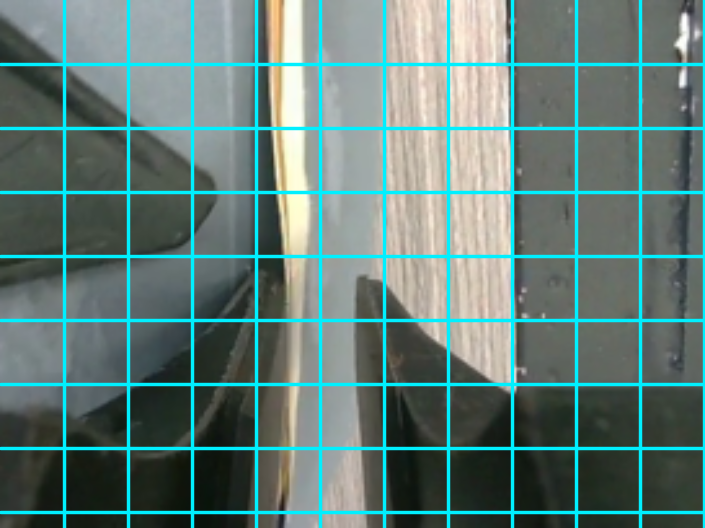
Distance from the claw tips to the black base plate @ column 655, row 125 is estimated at 15.6cm.
